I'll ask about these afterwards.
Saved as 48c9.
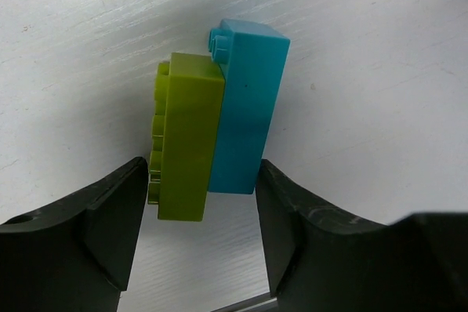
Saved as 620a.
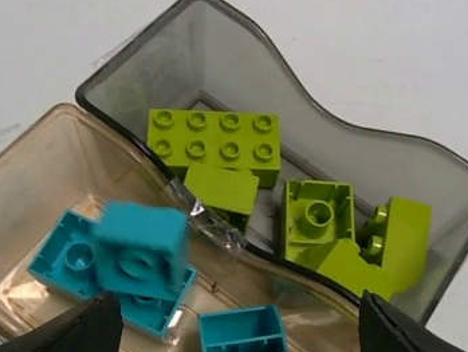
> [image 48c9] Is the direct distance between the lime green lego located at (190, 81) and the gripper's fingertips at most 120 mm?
Yes
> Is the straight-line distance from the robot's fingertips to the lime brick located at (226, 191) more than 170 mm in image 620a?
No
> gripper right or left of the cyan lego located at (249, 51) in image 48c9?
Left
